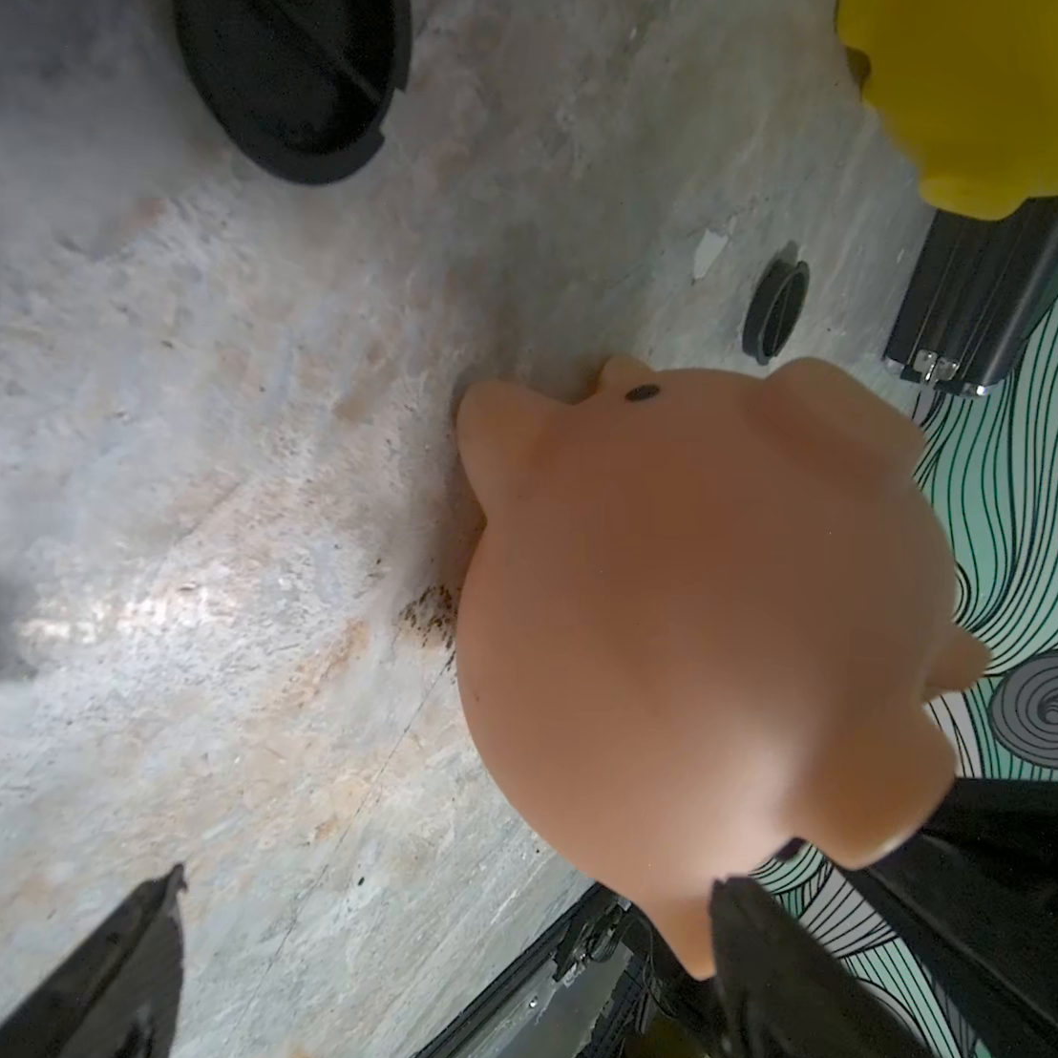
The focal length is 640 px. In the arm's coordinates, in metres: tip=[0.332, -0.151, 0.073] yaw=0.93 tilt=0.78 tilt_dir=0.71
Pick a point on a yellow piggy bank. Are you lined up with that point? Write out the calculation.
Yellow piggy bank: at (1046, 74)
Going straight down, the gripper lands at: (227, 659)
Error right in the image ≈ 0.220 m
Error up in the image ≈ 0.089 m
Image right, in the arm's axes = (cos(yaw), sin(yaw)) = (cos(0.93), sin(0.93)) = (0.598, 0.802)
Image up, in the arm's axes = (-sin(yaw), cos(yaw)) = (-0.802, 0.598)
Move = error right × image right + error up × image up = 0.220 × (0.598, 0.802) + 0.089 × (-0.802, 0.598) = (0.060, 0.230) m
Target = tip + move = (0.332, -0.151) + (0.060, 0.230) = (0.392, 0.079) m
Length of the move = √(0.060² + 0.230²) = 0.238 m
Lined up (within 0.02 m)? 0.238 ≥ 0.02, so no
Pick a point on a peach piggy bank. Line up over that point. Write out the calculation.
Peach piggy bank: at (708, 635)
Going straight down, the gripper lands at: (227, 659)
Error right in the image ≈ 0.060 m
Error up in the image ≈ 0.015 m
Image right, in the arm's axes = (cos(yaw), sin(yaw)) = (cos(0.93), sin(0.93)) = (0.598, 0.802)
Image up, in the arm's axes = (-sin(yaw), cos(yaw)) = (-0.802, 0.598)
Move = error right × image right + error up × image up = 0.060 × (0.598, 0.802) + 0.015 × (-0.802, 0.598) = (0.024, 0.057) m
Target = tip + move = (0.332, -0.151) + (0.024, 0.057) = (0.356, -0.094) m
Length of the move = √(0.024² + 0.057²) = 0.062 m
Lined up already (within 0.02 m)? 0.062 ≥ 0.02, so no
